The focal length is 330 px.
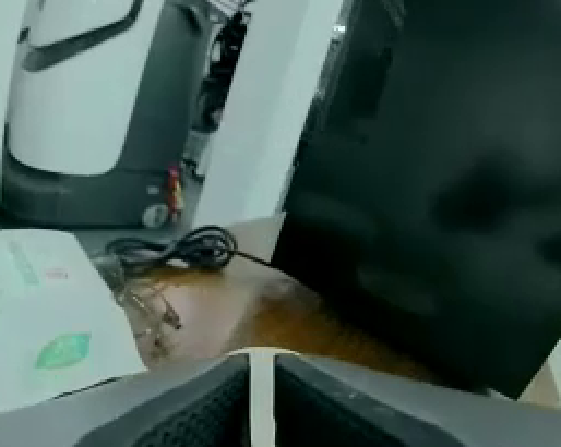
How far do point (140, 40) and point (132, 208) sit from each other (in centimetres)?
72.0

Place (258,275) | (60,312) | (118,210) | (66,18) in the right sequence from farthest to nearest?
(118,210)
(66,18)
(258,275)
(60,312)

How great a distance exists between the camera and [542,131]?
0.302m

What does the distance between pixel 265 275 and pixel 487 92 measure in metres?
0.391

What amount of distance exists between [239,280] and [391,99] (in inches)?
12.76

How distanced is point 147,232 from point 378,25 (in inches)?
54.72

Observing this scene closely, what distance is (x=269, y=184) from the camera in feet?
4.543

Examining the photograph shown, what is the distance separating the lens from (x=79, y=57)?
1.013 m

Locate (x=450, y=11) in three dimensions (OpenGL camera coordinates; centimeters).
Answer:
(21.1, 25.6, -33.3)

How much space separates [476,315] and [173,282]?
0.381 metres

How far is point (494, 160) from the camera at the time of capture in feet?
1.096

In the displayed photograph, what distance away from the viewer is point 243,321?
0.400 metres

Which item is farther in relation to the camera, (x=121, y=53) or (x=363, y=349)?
(x=121, y=53)

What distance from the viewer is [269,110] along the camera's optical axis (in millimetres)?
1250

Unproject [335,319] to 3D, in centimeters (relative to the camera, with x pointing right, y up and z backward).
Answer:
(7.7, -13.6, -45.7)

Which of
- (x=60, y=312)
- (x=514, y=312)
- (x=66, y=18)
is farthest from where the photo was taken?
(x=66, y=18)

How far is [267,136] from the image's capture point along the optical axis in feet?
4.151

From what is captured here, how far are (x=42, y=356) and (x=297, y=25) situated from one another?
133.8cm

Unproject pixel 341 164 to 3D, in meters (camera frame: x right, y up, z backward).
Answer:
(0.082, 0.078, -0.429)

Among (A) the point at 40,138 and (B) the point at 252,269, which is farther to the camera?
(A) the point at 40,138

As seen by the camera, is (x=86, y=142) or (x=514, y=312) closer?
(x=514, y=312)

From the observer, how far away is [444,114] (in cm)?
35.5

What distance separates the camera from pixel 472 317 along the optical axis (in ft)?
1.194
